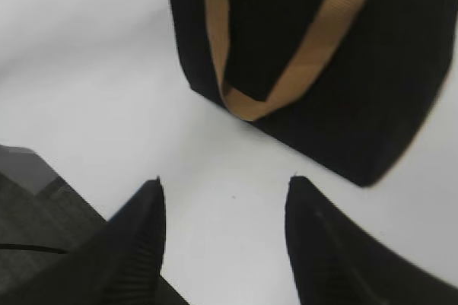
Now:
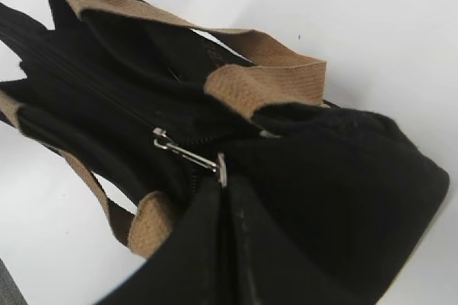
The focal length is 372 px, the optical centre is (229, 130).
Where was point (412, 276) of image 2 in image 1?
[424, 140]
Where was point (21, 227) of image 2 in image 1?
[68, 121]
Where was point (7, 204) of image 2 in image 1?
[50, 103]
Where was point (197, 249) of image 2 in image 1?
on the gripper
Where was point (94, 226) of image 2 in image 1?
[155, 118]
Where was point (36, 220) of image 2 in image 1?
[87, 115]
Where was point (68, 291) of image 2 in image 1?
[124, 166]
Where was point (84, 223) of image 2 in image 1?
[144, 116]
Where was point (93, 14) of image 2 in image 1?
out of view
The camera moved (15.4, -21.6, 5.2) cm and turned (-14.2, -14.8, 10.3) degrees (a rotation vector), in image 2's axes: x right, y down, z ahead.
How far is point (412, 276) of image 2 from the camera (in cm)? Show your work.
In image 1: (424, 140)
Lens distortion: small
With the camera's turn undone = (424, 140) rotated by (14.2, 14.8, -10.3) degrees = (570, -16)
Disparity in y = -16 - 276 = -292 px
Pixels from centre = -16 - 130 = -146 px
Depth = (focal length * move down - pixels from centre * move ahead) / disparity = (372 * (-21.6) - (-146) * 5.2) / (-292) = (-8035.2 - (-759.2)) / (-292) = -7276 / (-292) = 24.9 cm
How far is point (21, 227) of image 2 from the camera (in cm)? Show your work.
In image 1: (68, 121)
Lens distortion: small
With the camera's turn undone = (68, 121) rotated by (14.2, 14.8, -10.3) degrees = (163, 50)
Disparity in y = 50 - 227 = -177 px
Pixels from centre = 50 - 130 = -80 px
Depth = (focal length * move down - pixels from centre * move ahead) / disparity = (372 * (-21.6) - (-80) * 5.2) / (-177) = (-8035.2 - (-416)) / (-177) = -7619.2 / (-177) = 43.0 cm
